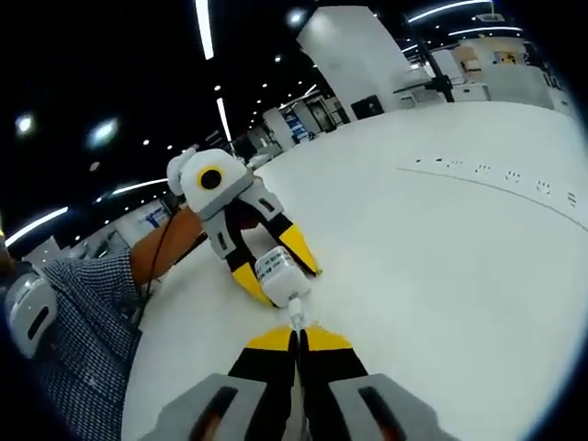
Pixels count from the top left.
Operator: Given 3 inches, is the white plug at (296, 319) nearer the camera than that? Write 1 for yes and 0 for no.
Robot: 0
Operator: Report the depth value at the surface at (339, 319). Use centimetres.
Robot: About 12.7 centimetres
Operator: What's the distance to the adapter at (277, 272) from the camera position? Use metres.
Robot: About 0.154 metres
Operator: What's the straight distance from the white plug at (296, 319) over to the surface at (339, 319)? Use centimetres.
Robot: About 3.2 centimetres
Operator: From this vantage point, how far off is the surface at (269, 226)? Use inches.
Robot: About 7.9 inches
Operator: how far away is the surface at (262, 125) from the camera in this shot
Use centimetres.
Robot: About 559.8 centimetres
